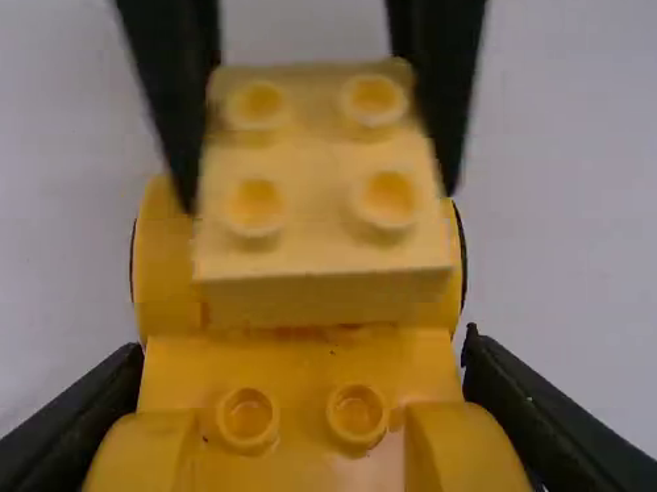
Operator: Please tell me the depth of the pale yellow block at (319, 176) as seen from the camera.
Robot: Approximately 6.9 cm.
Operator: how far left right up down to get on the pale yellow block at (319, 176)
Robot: 0.2 cm to the right and 4.3 cm up should do it.
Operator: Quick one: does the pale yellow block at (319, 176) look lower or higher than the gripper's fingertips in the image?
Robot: In the image, the pale yellow block at (319, 176) appears higher than the gripper's fingertips.
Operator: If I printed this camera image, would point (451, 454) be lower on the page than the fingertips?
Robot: Yes.
